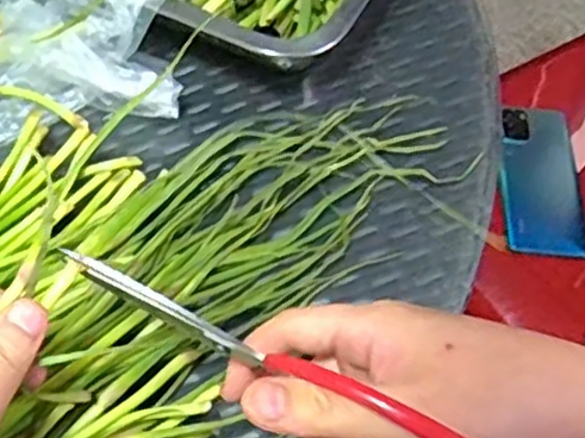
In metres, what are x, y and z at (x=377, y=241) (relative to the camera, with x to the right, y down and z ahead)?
(0.046, 0.012, 0.447)

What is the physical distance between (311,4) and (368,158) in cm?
10.0

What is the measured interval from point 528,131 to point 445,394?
19.77 inches

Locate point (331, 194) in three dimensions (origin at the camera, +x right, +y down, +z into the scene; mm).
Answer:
(21, -13, 448)

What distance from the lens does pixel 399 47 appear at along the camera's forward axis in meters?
0.510

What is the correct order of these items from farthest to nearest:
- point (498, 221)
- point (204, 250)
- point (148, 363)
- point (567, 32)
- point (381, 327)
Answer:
point (567, 32), point (498, 221), point (204, 250), point (148, 363), point (381, 327)

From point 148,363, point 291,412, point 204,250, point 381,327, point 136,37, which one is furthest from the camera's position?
point 136,37

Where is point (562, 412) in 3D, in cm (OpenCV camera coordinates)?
(9.7, 7.0, 29.2)

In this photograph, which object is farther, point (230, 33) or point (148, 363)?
point (230, 33)

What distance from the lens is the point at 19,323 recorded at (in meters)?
0.306

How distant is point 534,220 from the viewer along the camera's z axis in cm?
70.0

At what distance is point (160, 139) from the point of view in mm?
481

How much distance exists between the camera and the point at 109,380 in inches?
14.73

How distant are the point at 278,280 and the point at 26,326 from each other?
0.484 ft

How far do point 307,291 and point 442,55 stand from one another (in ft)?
0.606

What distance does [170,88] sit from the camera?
1.542 ft

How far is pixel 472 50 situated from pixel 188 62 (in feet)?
0.574

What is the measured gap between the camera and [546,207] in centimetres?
70.9

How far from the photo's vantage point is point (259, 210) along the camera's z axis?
0.441 m

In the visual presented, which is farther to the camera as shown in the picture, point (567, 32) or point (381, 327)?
point (567, 32)

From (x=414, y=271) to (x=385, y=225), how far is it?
3.3cm

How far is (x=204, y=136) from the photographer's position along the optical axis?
18.89 inches

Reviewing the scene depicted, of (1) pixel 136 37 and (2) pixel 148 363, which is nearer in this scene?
(2) pixel 148 363
